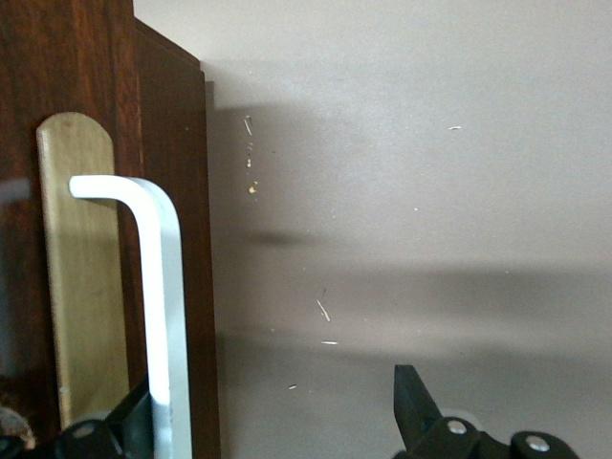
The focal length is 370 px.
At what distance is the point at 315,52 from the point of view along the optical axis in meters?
0.24

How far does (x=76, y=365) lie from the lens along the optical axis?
132 mm

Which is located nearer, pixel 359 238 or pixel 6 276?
pixel 6 276

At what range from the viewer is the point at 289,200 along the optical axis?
0.860 feet

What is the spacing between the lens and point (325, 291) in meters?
0.26

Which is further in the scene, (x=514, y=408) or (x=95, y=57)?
(x=514, y=408)

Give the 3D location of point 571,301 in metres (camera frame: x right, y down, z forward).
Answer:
(0.160, 0.041, 0.224)

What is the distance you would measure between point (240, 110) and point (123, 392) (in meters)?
0.19

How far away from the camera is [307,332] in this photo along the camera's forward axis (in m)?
0.27

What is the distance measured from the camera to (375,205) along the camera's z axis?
24.7cm

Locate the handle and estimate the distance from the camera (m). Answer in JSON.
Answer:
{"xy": [163, 305], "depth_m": 0.121}

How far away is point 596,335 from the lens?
0.730 ft

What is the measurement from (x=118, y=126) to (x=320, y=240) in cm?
14.8

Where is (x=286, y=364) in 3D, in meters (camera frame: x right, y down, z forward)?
(-0.017, 0.098, 0.278)

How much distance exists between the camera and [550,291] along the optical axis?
0.23m

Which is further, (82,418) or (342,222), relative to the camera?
(342,222)

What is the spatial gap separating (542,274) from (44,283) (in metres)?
0.26

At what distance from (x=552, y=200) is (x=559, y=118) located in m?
0.05
